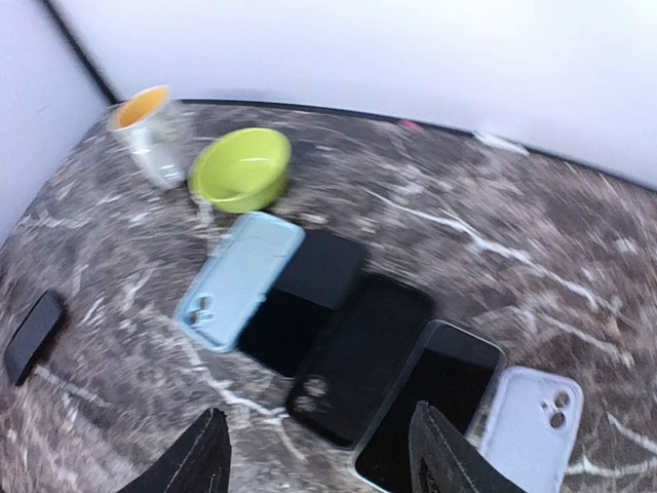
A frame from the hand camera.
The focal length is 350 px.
Operator: Estimate the distance between the camera and the spot at 573,426.
A. 20.9 cm
B. 34.8 cm
Robot: A.
Operator: please estimate depth for the spot at 469,140
A. 4.2 cm
B. 8.9 cm
C. 18.6 cm
D. 39.2 cm
Robot: D.
Operator: So how far away from us is the spot at 267,196 in this picture?
A. 13.5 cm
B. 22.4 cm
C. 37.2 cm
Robot: C.
Operator: what is distance of the spot at 331,314 to the camera
A. 31.0 cm
B. 22.1 cm
Robot: A.
Operator: From the camera, how far is the spot at 320,40?
A. 41.1 cm
B. 21.7 cm
Robot: A.
Operator: The spot at 404,319 — depth?
A. 29.1 cm
B. 45.7 cm
Robot: A.
Operator: depth of the spot at 321,413
A. 96.0 cm
B. 40.9 cm
C. 26.7 cm
D. 62.6 cm
Robot: C.
